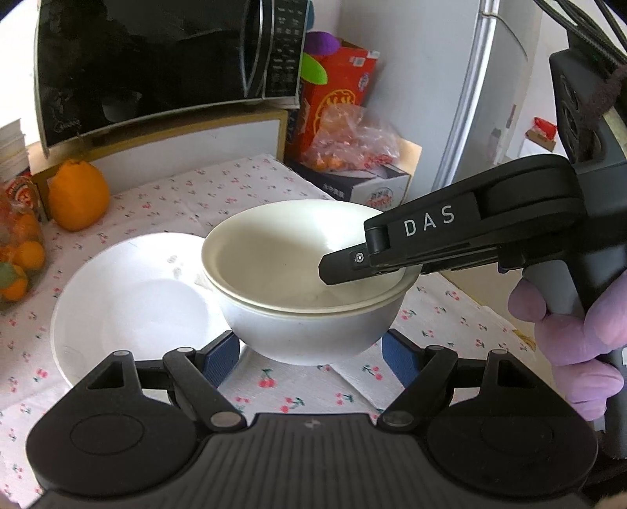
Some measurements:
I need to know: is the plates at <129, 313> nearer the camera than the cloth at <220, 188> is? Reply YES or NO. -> YES
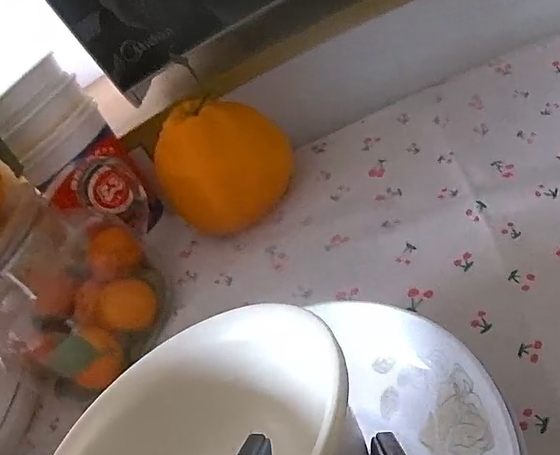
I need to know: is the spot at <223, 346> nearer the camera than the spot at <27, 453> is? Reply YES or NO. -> YES
